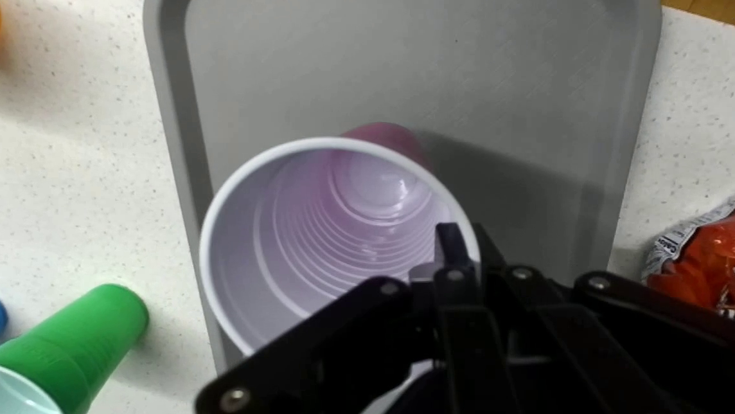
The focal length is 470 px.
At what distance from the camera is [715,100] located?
272 mm

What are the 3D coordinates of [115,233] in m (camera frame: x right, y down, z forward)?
(-0.213, 0.022, 0.401)

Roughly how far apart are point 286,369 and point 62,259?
42.1 cm

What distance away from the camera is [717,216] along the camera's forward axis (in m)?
0.29

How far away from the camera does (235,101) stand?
0.33m

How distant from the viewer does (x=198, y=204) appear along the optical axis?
35.7cm

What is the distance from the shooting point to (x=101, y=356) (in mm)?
373

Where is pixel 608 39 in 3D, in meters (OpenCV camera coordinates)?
(0.139, -0.096, 0.267)

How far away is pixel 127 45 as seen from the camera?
327mm

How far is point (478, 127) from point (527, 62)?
4.9 cm

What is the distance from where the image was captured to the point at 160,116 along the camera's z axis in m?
0.33

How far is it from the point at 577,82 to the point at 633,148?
5.1cm

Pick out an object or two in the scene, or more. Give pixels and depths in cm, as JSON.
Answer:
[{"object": "purple cup", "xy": [320, 236], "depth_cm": 22.7}, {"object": "grey tray", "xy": [411, 54], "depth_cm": 29.1}]

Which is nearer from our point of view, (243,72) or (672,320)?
(672,320)

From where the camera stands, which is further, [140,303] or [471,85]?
[140,303]

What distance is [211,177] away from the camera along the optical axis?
356 mm

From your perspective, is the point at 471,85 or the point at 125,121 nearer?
the point at 471,85
